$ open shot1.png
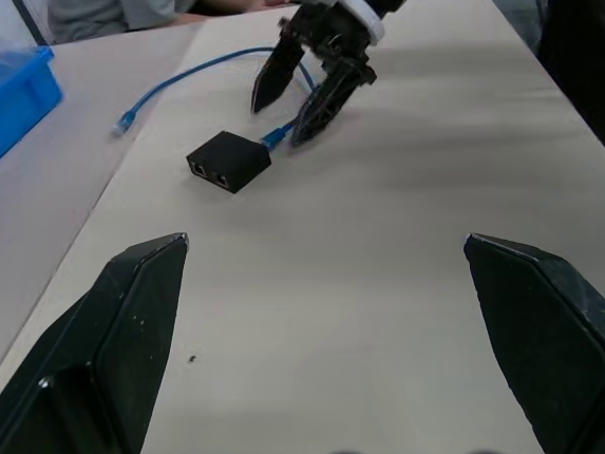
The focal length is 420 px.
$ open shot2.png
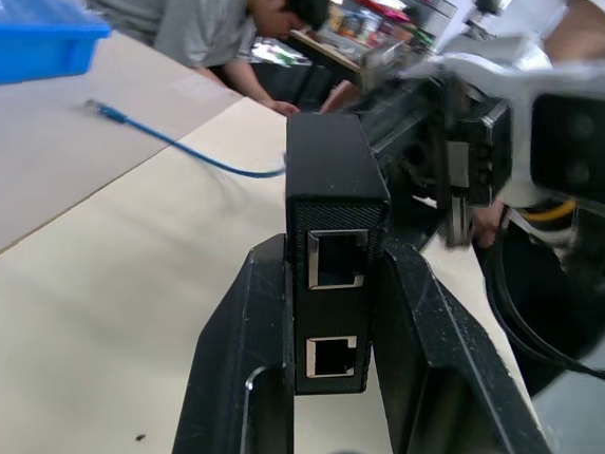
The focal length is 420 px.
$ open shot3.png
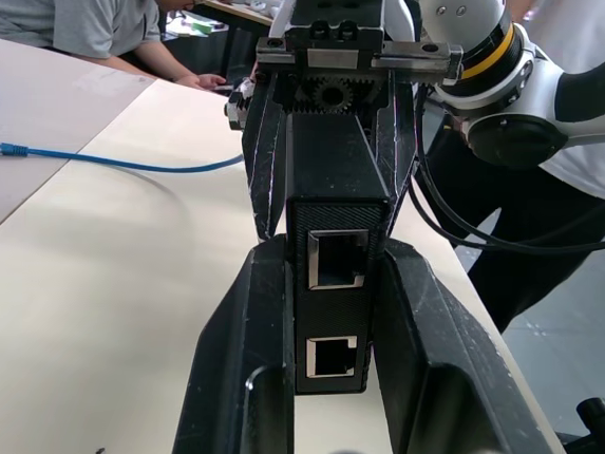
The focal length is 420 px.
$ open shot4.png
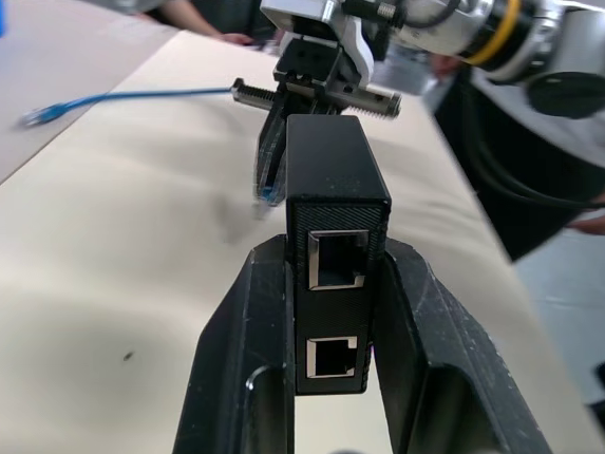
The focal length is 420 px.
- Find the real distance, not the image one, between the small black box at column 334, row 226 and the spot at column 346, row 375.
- 3.7 centimeters
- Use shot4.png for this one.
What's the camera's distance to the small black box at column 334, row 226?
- 7.7 centimeters
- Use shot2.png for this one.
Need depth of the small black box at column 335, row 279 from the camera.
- 8.4 centimeters
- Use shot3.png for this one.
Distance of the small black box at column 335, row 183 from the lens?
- 8.1 centimeters
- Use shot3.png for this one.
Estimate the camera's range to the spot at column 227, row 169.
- 45.2 centimeters
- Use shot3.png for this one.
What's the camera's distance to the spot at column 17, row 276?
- 26.1 centimeters
